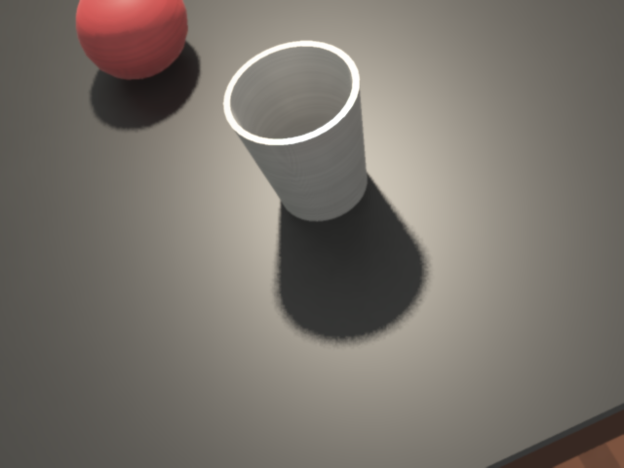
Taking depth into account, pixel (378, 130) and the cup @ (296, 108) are 6 cm apart.
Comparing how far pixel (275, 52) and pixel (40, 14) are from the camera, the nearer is pixel (275, 52).
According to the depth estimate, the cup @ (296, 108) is 68 cm from the camera.
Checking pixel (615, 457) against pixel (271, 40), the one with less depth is pixel (271, 40).
